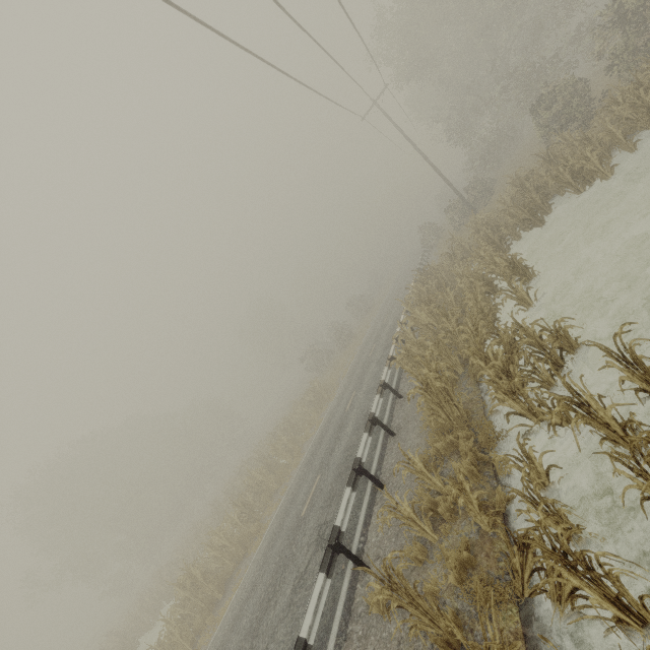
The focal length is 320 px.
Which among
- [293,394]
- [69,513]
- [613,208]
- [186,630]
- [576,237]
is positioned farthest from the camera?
[293,394]

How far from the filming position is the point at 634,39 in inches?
559

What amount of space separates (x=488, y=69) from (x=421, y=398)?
31554 millimetres

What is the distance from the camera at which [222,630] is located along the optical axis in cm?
1007

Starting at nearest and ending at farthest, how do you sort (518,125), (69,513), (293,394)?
(69,513)
(518,125)
(293,394)

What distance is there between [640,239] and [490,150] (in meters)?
25.5

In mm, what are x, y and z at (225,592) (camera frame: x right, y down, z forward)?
(-3968, 10724, 13023)

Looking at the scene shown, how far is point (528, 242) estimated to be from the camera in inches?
544

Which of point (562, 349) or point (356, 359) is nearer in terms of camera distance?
point (562, 349)

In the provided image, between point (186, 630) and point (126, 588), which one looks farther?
point (126, 588)

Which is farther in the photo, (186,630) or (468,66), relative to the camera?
(468,66)

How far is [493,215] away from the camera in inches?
623

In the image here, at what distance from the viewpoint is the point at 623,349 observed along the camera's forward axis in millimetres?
6270

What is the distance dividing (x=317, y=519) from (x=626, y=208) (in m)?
13.0

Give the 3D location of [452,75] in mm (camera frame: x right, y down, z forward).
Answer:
(10295, -20139, 26250)

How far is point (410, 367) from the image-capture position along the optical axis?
35.3 feet

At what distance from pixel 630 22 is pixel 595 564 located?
2140cm

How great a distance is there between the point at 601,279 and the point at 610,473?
5631 millimetres
